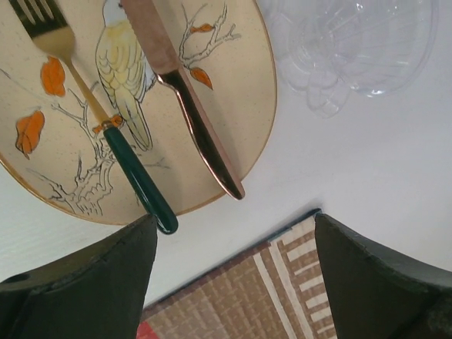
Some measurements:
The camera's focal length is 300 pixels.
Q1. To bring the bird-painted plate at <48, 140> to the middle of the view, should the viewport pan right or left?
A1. left

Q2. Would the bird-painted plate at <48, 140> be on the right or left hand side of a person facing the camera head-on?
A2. right

